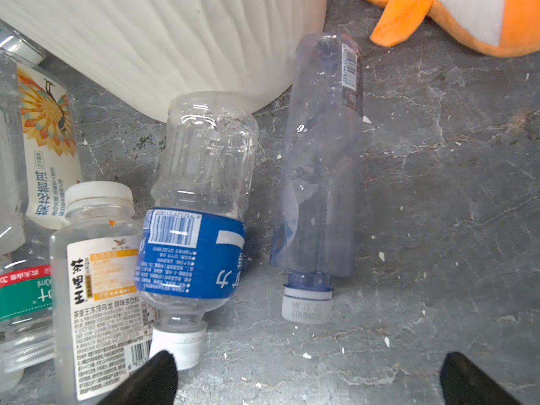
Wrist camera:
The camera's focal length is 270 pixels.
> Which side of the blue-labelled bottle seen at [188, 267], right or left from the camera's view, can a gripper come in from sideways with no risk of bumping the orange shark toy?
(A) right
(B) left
(B) left
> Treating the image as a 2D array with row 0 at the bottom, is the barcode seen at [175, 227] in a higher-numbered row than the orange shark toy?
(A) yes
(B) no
(B) no
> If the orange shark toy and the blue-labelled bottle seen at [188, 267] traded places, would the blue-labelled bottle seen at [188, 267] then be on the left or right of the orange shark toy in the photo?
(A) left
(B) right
(B) right
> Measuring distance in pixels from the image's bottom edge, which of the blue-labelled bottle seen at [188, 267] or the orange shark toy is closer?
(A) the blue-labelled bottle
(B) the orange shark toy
(A) the blue-labelled bottle
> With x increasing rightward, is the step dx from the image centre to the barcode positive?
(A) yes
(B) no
(B) no
